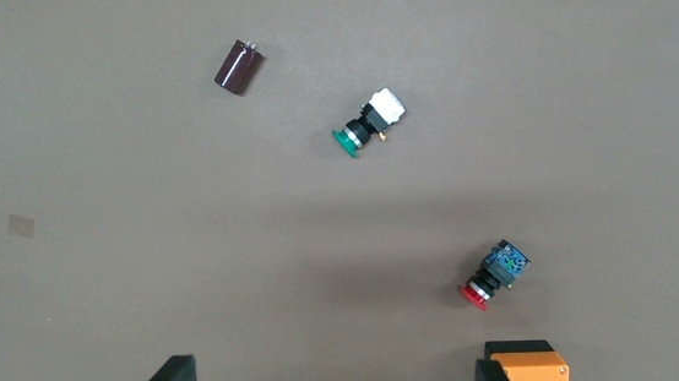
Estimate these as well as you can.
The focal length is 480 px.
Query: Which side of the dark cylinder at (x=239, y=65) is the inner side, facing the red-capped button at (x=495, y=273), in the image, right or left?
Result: right
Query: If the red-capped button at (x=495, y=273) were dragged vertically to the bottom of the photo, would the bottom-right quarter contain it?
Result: yes
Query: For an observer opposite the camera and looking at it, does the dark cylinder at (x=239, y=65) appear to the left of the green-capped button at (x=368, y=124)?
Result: no
